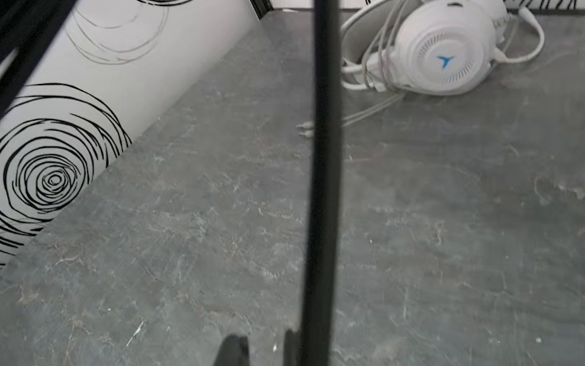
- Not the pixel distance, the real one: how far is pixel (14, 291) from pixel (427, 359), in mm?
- 552 mm.
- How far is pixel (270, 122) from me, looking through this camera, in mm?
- 561 mm.
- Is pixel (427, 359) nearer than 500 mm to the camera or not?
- Yep.
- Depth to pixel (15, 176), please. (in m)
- 0.648 m.
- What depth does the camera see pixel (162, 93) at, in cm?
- 77.6 cm.
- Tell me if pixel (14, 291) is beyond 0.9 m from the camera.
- Nope.
